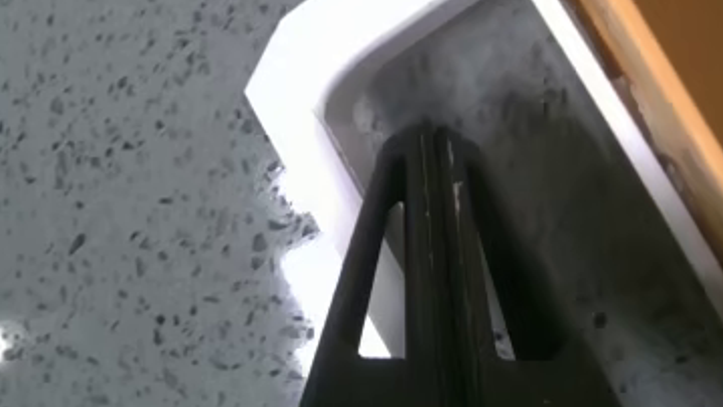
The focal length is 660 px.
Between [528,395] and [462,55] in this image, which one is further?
[462,55]

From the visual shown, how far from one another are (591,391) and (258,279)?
108 mm

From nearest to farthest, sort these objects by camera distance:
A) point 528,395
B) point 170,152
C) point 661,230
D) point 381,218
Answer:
point 528,395, point 381,218, point 661,230, point 170,152

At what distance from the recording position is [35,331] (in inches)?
7.59

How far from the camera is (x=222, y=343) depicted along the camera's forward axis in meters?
0.175

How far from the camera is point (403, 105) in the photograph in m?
0.151

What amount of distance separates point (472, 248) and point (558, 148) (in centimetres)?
6.0

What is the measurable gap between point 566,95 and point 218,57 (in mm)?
85

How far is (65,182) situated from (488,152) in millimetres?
116

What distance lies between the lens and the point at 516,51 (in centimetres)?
14.2

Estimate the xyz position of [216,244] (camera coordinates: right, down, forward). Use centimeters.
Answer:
(-3.7, 1.1, 17.1)

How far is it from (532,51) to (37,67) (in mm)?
133

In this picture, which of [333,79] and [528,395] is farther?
[333,79]

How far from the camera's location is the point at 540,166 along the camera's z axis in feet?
0.472

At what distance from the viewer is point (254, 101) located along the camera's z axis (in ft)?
0.396

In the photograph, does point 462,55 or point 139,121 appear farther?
point 139,121

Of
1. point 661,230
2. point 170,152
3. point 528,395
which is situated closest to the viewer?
point 528,395

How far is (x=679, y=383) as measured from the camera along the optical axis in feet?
0.465

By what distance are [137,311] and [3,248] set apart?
0.047 meters

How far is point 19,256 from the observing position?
191 millimetres

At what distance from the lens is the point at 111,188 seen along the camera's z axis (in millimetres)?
178

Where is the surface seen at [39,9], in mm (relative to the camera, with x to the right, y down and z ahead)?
(-88, -53, 178)

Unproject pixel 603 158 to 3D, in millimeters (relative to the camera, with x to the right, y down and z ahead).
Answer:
(52, -10, 140)
